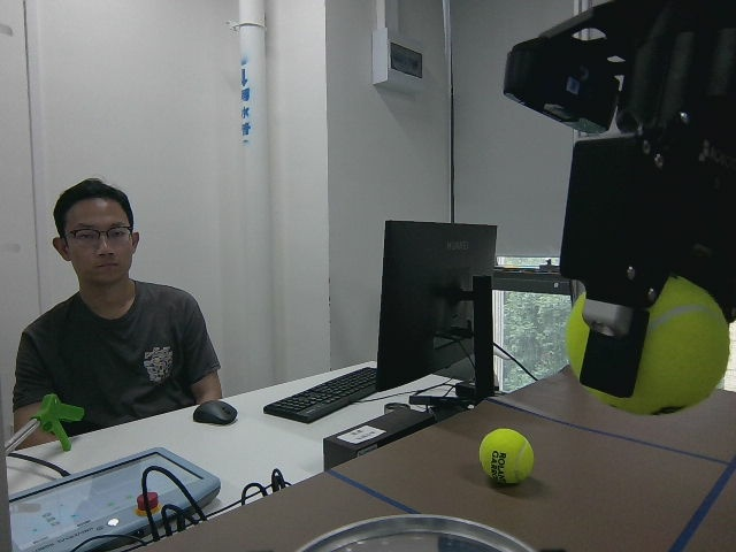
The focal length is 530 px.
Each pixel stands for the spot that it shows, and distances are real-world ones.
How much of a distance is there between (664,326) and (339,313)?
2.183 metres

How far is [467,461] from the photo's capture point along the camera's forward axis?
2.475 ft

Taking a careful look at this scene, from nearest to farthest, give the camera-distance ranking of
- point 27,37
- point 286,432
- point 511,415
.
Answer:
point 511,415, point 286,432, point 27,37

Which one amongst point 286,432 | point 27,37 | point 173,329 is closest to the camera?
point 286,432

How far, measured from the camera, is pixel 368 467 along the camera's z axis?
741 mm

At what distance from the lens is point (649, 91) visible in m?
0.233

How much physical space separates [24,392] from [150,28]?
1.683 meters

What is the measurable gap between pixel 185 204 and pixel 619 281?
7.952 feet

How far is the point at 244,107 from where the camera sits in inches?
95.51

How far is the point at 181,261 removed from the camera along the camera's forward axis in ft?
7.966

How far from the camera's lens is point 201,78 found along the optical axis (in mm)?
2434

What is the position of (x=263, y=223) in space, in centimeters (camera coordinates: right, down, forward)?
(-48.2, -25.3, 247.2)

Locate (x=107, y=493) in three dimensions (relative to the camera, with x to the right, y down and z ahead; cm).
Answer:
(-40.2, 33.3, 82.0)

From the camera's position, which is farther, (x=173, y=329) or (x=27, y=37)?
(x=27, y=37)

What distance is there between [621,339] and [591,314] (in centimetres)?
1.6

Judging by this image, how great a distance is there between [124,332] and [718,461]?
4.251 ft

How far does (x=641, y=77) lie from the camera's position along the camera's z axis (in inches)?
9.30

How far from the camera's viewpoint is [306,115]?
2.335m

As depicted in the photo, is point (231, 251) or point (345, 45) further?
point (231, 251)

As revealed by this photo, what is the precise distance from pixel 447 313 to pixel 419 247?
0.199 metres

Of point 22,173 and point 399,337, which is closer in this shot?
point 399,337

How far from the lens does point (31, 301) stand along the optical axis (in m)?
2.043

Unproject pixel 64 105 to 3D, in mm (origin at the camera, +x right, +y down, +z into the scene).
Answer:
(-1180, -674, 2072)
